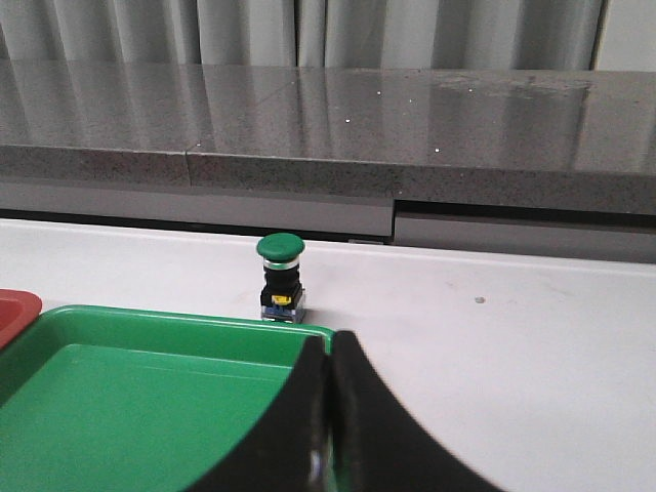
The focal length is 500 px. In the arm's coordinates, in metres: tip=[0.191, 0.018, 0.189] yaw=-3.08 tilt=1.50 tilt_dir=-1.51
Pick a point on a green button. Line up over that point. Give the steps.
Green button: at (281, 246)
Where the gripper would land: below the image
Offset right in the image ~ -0.040 m
Offset up in the image ~ 0.264 m
Image right, in the arm's axes = (cos(yaw), sin(yaw)) = (cos(-3.08), sin(-3.08)) = (-0.998, -0.062)
Image up, in the arm's axes = (-sin(yaw), cos(yaw)) = (0.062, -0.998)
Move = offset right * image right + offset up * image up = -0.040 * (-0.998, -0.062) + 0.264 * (0.062, -0.998) = (0.056, -0.261) m
Target = tip + move = (0.191, 0.018) + (0.056, -0.261) = (0.247, -0.243) m
Distance to move = sqrt(0.056**2 + (-0.261)**2) = 0.267 m
Lined up already (within 0.02 m)? 0.267 >= 0.02, so no
